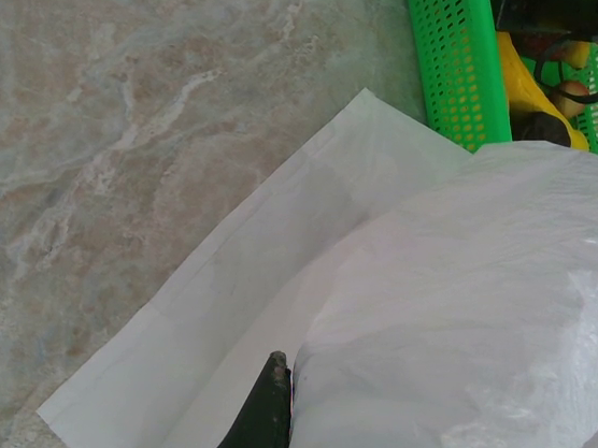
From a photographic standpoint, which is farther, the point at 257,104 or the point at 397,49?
the point at 397,49

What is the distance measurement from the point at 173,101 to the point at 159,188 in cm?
6.0

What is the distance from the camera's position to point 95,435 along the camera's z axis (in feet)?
0.775

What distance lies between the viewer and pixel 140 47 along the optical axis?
27.4cm

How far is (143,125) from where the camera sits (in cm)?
26.9

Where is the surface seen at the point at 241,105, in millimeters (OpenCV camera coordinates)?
(-41, -85, 302)

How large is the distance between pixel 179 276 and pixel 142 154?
0.268 feet

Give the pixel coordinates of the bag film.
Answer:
(460, 313)

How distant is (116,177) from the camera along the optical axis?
0.847 feet

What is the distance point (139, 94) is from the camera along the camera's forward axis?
270mm

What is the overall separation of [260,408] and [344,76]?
1.045ft

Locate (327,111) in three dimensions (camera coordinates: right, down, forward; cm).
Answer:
(2.2, -8.9, 33.4)

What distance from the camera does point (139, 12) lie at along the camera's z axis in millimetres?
277

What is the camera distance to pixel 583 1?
278mm

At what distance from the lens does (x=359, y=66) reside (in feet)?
1.159

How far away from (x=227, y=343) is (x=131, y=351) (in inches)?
2.37

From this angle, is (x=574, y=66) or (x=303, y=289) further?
(x=574, y=66)

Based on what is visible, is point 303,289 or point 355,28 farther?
point 355,28
